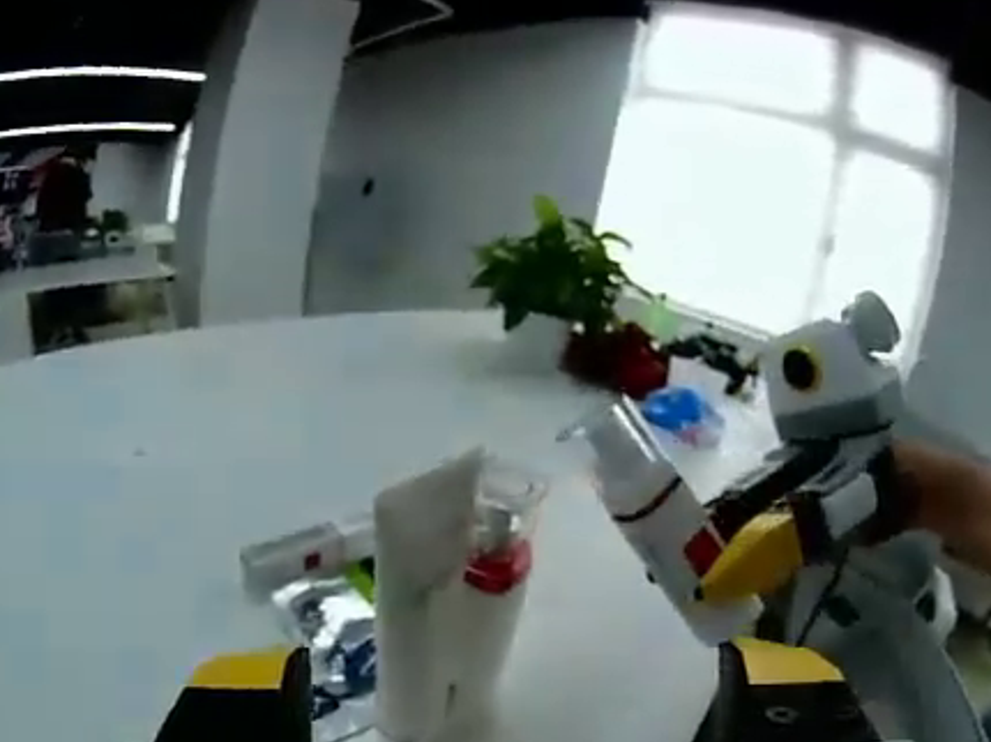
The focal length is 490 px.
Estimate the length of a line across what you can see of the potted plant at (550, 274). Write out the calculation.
True size ≈ 28.6 cm
Opposite edges: (514, 235), (601, 330)
Apparent size = sqrt((601 - 514)^2 + (330 - 235)^2) = 129 px
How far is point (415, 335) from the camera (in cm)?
118.2
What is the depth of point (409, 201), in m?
2.699
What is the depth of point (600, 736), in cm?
27.0
